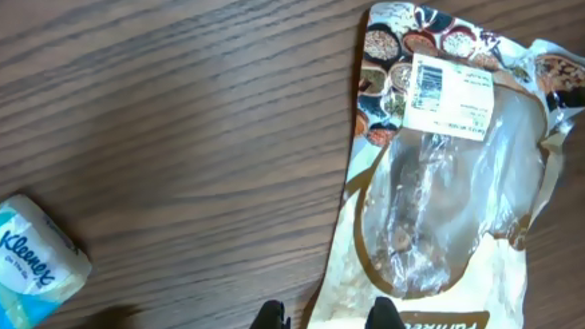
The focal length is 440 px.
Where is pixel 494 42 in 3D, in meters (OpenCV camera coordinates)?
(0.121, -0.073, 0.258)

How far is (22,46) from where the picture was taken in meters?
0.207

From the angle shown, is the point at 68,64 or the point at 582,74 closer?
the point at 68,64

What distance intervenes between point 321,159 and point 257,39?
75mm

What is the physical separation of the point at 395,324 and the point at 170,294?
194 millimetres

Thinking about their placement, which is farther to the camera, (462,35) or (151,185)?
(462,35)

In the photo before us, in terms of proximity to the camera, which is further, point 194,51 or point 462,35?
point 462,35

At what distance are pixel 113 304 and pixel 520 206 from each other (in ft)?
0.824

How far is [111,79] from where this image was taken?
0.716 feet

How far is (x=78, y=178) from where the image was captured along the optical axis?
0.222 metres

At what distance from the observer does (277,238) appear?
25.2cm

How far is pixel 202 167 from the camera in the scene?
23.5cm

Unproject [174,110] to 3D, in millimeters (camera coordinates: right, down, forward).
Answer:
(-61, -28, 227)

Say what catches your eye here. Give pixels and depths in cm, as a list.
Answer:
- bag [449, 198]: 25.9 cm
- label [449, 94]: 24.5 cm

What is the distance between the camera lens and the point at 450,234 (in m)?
0.264

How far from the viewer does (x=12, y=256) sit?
0.195m

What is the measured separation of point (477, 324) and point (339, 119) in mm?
166

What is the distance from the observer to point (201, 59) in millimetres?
226
